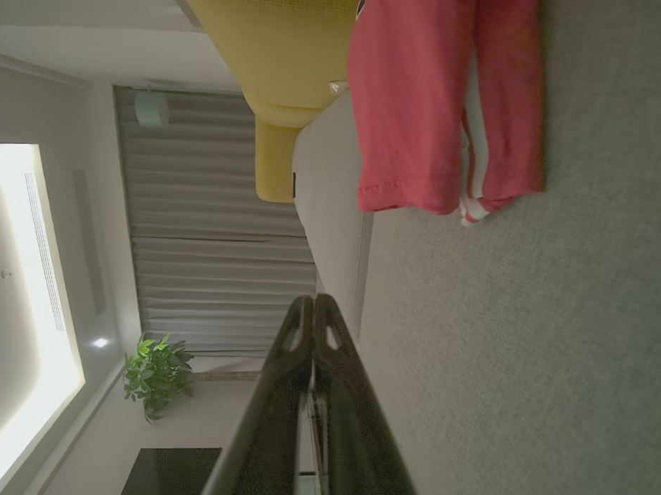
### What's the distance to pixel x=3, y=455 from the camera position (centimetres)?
220

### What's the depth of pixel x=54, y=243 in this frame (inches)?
114

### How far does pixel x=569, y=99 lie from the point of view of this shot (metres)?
0.15

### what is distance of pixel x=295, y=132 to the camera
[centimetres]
282

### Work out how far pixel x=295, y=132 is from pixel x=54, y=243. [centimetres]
230

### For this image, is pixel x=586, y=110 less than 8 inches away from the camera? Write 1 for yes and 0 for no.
1

